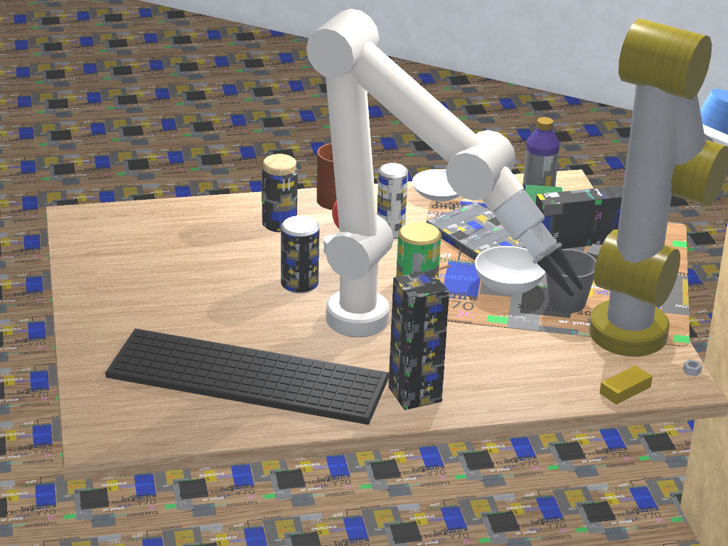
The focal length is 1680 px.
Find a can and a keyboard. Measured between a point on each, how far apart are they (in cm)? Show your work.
Can: pixel (418, 249), depth ≈ 285.6 cm
Keyboard: pixel (249, 376), depth ≈ 266.7 cm
Gap across the image ≈ 34.2 cm
Depth gap = 285.6 − 266.7 = 18.9 cm
Distance = √(gap across the image² + depth gap²) = √(34.2² + 18.9²) = 39.1 cm
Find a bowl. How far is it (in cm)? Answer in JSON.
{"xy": [508, 269], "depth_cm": 297.6}
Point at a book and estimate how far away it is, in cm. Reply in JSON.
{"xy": [473, 229], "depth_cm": 307.3}
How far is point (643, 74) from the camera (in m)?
2.531
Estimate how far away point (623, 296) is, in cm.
274.9
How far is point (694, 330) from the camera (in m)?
4.503
